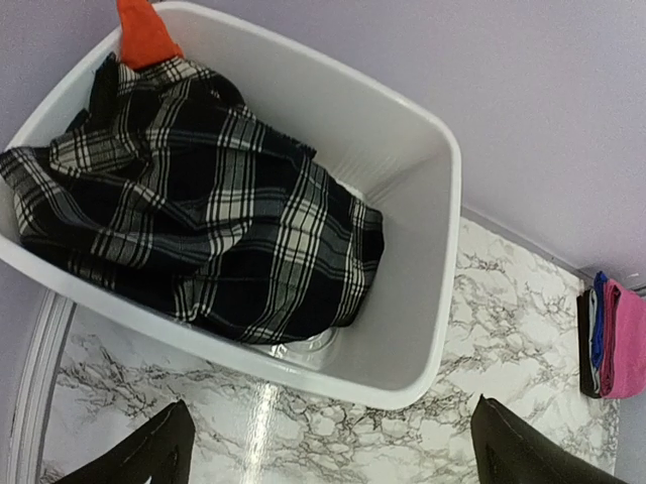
Q: Work out which of the spot at 419,69 and the spot at 485,218 is closer to the camera.
A: spot at 419,69
Q: Let me check the distance from the spot at 150,270 to the spot at 199,443. In meters, please. A rough figure will do.
A: 0.20
Q: Where along the depth axis is the spot at 383,11, counting from the camera? In meters, please. A rough figure will do.
A: 0.28
Q: Camera-to-spot at 479,97 range? In meters, please. A rough figure will do.
A: 0.35
Q: Need depth of the spot at 199,443 from the camera. In meters, please. A rough figure will do.
A: 0.29
